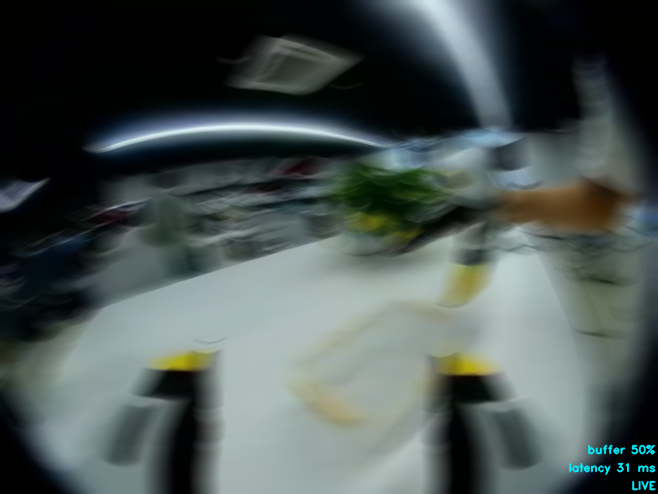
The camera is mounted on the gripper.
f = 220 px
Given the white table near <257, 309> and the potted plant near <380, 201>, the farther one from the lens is the potted plant.
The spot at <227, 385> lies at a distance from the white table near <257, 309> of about 24.3 cm.
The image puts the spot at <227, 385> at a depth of 23.1 cm.
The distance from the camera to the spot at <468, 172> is 22.4 cm.
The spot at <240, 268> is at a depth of 86.9 cm.
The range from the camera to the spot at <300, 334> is 35.3 cm.
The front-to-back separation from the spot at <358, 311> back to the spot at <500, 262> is 12.0 cm.
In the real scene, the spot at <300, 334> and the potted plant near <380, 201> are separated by 42.8 cm, point to point.
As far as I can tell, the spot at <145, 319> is 41.6 cm from the camera.
